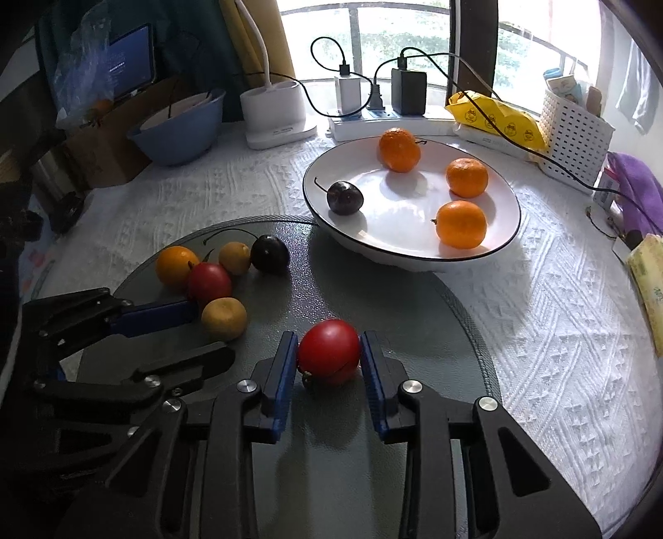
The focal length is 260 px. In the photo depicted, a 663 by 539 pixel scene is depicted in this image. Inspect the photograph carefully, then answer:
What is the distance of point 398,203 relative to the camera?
0.657 feet

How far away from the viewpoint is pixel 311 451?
0.10 meters

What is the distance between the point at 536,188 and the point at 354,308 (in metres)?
0.26

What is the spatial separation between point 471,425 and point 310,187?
18.0 centimetres

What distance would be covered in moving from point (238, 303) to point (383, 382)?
0.10m

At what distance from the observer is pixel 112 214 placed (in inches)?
10.49

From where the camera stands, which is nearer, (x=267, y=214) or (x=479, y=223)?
(x=479, y=223)

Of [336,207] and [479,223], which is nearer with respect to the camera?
[479,223]

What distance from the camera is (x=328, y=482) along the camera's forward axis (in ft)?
0.30

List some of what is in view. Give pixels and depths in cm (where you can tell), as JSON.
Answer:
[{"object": "dark cherry", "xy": [345, 198], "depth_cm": 18.3}, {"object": "round glass mat", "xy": [414, 324]}, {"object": "white plate", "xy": [502, 241], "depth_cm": 13.5}, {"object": "red fruit", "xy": [328, 353], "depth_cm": 10.8}, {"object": "cloth-covered counter", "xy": [560, 332]}]

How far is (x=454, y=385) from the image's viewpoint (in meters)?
0.12

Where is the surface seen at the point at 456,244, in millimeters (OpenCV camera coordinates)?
(86, -18, 153)

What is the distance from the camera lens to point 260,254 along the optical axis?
159 mm

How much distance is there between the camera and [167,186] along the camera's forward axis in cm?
28.1

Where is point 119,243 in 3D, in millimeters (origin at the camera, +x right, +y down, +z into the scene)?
(-242, -32, 223)

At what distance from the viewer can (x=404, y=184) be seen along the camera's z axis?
217 mm

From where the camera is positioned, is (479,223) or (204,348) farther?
(479,223)

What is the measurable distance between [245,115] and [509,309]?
1.285ft
